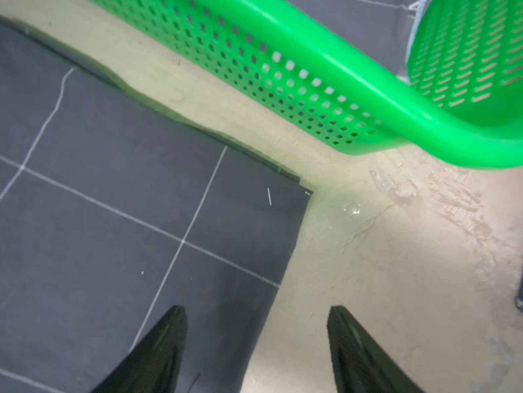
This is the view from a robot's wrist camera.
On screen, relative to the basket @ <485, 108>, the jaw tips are lower.
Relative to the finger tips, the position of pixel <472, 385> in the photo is lower.
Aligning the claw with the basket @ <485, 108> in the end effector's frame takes 0.121 meters to the right and 0.074 meters up.
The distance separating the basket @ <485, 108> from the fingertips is 0.155 meters.
